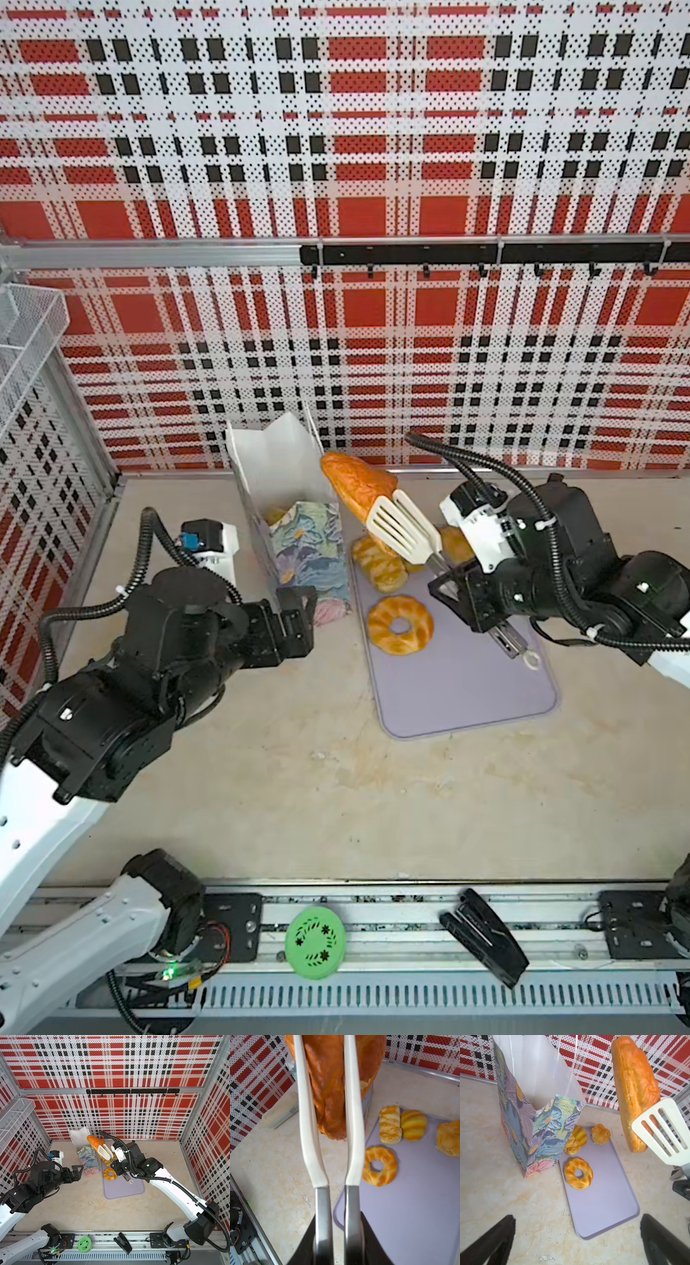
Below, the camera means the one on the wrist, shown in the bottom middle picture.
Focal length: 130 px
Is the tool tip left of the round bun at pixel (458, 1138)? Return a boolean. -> True
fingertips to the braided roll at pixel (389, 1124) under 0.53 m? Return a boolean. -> True
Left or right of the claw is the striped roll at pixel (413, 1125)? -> Easy: right.
